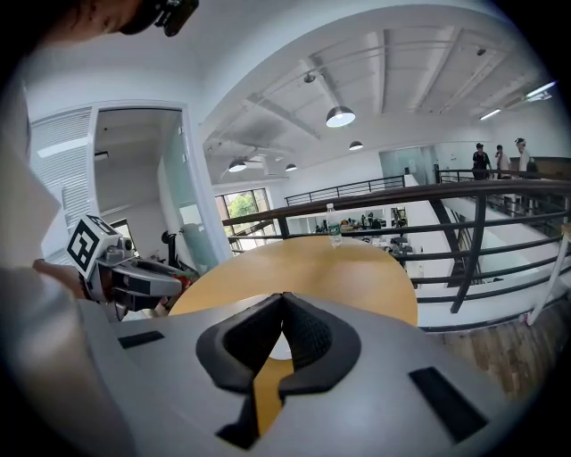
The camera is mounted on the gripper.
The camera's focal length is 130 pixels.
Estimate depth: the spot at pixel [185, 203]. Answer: It's roughly 142.1 centimetres from the lens.
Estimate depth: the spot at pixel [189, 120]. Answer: It's roughly 107.5 centimetres from the lens.
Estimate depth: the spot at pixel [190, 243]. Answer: It's roughly 169.4 centimetres from the lens.
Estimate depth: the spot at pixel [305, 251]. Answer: It's roughly 75.9 centimetres from the lens.
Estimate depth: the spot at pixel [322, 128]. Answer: It's roughly 486.7 centimetres from the lens.
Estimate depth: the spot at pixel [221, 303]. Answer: It's roughly 46.4 centimetres from the lens.
